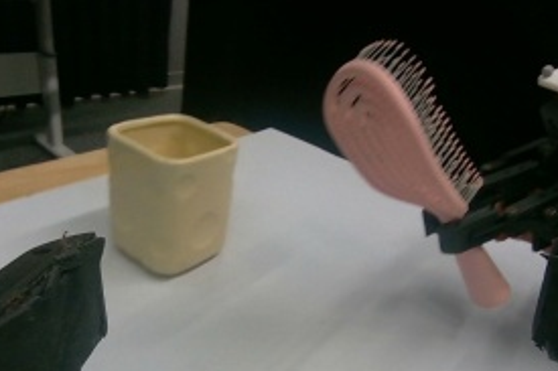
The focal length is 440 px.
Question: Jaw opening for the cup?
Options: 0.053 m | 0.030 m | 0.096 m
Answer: 0.096 m

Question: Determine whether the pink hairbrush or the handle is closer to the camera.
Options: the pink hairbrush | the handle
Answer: the pink hairbrush

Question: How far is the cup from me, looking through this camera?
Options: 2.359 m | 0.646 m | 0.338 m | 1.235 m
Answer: 0.338 m

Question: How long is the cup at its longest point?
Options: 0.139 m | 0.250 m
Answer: 0.139 m

